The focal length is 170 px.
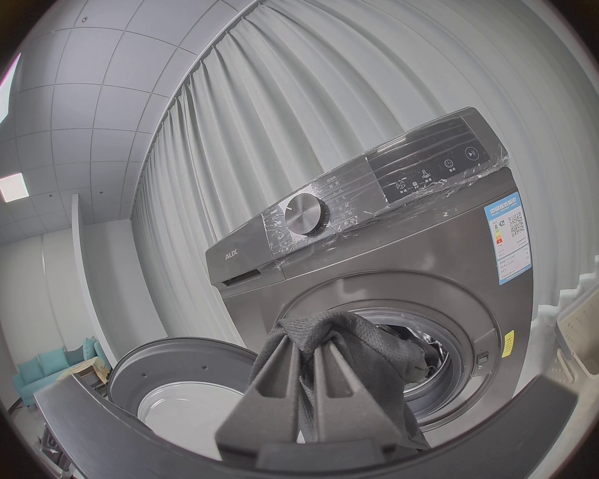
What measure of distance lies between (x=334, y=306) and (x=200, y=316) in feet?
5.99

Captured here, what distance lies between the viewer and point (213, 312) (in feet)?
4.51

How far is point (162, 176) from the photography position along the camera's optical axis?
1.66 m

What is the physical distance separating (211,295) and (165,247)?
1.10 metres

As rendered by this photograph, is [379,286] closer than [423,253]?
No

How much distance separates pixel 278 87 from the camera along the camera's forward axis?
835mm

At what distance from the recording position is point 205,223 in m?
1.20

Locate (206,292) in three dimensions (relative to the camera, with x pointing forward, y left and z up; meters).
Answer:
(1.365, 0.825, -0.466)

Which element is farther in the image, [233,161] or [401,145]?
[233,161]

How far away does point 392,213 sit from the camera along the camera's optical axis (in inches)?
7.64

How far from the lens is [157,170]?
1.77 m

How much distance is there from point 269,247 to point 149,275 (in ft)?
12.23

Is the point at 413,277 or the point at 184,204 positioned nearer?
the point at 413,277

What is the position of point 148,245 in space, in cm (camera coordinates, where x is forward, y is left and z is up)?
(236.0, 261.3, -10.0)

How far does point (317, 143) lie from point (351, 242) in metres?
0.72

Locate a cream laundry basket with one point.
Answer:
(587,318)

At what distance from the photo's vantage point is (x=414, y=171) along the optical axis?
0.576 ft

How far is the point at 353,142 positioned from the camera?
0.68m
